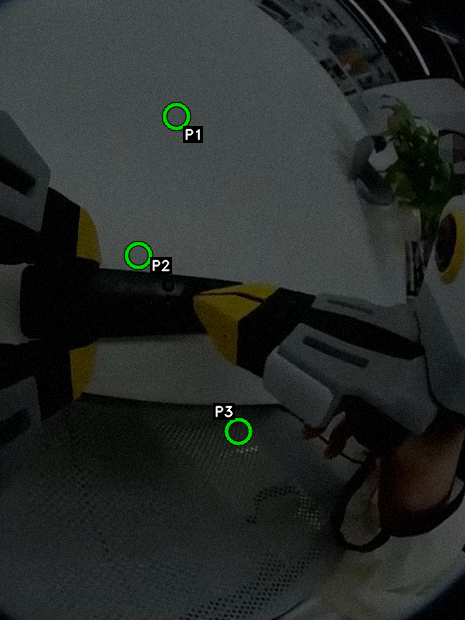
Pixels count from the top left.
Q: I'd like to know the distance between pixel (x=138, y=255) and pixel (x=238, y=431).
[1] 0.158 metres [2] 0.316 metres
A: [1]
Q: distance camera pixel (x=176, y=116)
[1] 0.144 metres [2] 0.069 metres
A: [1]
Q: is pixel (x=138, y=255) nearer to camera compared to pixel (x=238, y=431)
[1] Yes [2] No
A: [1]
